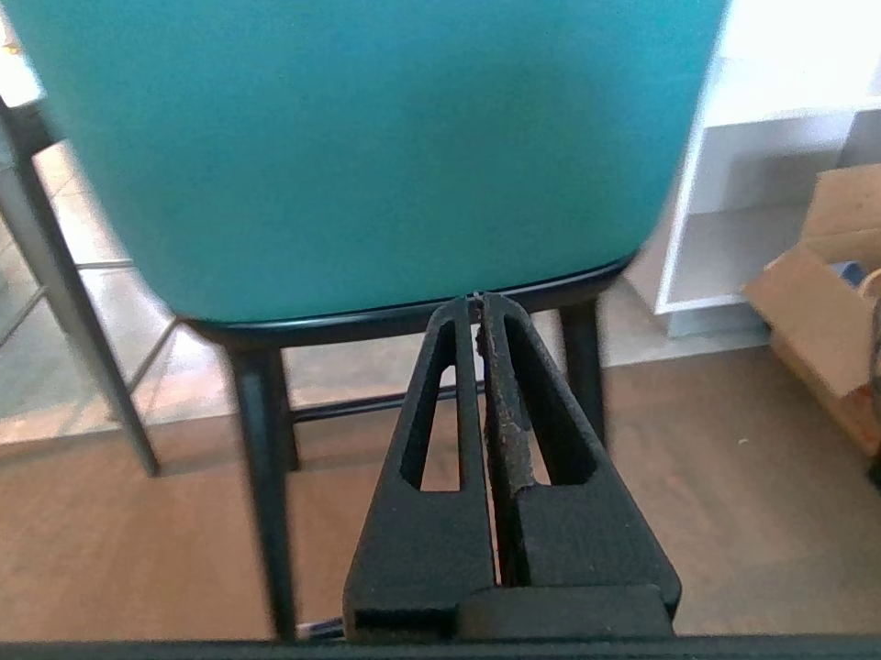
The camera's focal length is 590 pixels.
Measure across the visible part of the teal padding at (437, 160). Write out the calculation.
Physical span ≈ 32.0 cm
Edges: (81, 160), (677, 160)
Span in the image = 677 − 81 = 596 px
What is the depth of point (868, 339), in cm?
81.8
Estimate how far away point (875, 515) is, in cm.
81.4
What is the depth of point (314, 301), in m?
0.344
